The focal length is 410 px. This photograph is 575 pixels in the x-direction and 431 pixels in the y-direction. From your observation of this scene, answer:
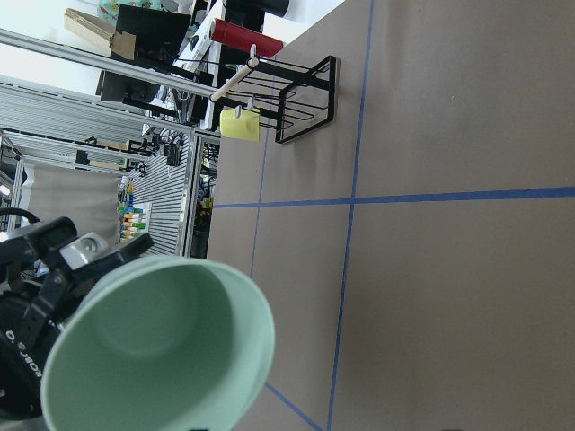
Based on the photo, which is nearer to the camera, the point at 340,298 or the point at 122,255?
the point at 122,255

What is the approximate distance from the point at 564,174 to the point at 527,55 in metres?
0.145

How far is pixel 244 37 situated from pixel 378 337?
1.005m

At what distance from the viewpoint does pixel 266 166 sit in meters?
1.062

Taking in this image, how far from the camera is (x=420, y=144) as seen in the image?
58.6 cm

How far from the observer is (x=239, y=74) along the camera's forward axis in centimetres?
77.6

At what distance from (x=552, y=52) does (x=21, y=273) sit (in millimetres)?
516

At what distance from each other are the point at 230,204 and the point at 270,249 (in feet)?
1.121

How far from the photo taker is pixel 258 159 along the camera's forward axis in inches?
43.99

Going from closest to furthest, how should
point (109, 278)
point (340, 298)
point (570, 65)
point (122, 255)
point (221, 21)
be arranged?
point (109, 278), point (122, 255), point (570, 65), point (340, 298), point (221, 21)

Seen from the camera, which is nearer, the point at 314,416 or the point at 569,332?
the point at 569,332

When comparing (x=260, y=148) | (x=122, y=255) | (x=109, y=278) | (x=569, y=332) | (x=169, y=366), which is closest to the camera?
(x=109, y=278)

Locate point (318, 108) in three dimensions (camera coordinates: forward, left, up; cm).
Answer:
(85.5, -6.4, 21.8)

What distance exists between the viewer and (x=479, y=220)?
48.7 cm

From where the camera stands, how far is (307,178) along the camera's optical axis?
0.864 metres

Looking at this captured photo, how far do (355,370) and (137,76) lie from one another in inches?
42.70

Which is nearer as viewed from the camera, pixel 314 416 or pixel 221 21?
pixel 314 416

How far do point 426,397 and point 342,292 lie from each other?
0.224 metres

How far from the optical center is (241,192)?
1.206 m

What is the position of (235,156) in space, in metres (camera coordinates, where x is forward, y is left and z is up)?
(1.284, 0.161, 0.178)

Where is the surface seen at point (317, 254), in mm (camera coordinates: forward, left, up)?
(793, -57, -78)

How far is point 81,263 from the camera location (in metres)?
0.206

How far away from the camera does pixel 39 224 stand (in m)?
0.228
